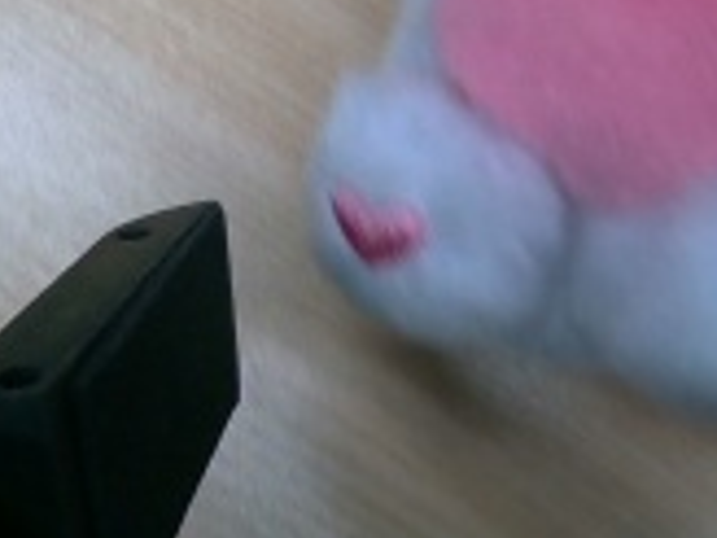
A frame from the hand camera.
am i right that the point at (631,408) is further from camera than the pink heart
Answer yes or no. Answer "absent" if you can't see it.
yes
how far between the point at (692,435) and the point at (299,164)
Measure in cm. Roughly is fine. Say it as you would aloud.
six centimetres
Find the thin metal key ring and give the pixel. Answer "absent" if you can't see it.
absent
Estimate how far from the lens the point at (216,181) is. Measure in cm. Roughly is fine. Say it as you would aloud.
twelve centimetres
